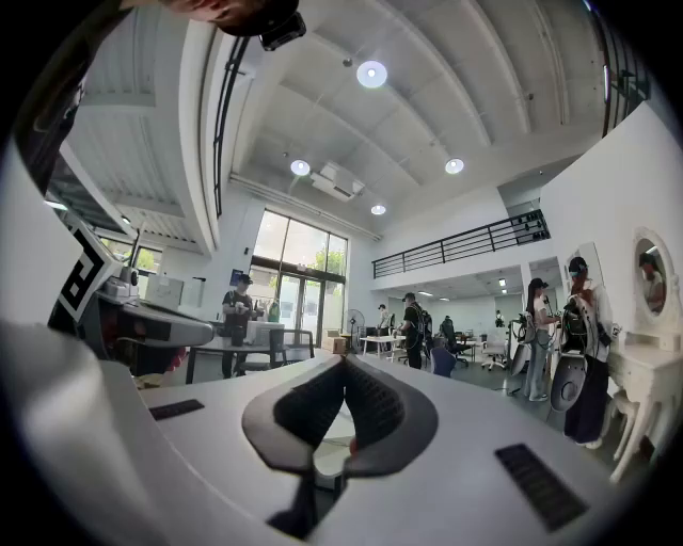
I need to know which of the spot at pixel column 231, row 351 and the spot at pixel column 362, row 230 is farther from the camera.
the spot at pixel column 362, row 230
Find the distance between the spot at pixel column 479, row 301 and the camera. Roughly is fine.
6.1 m
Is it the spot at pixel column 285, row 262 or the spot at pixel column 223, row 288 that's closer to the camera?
the spot at pixel column 223, row 288
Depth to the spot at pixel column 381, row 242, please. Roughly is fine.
8.0 m
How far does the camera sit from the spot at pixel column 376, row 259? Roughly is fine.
8.2 m
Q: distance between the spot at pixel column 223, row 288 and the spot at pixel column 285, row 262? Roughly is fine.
2.3 m
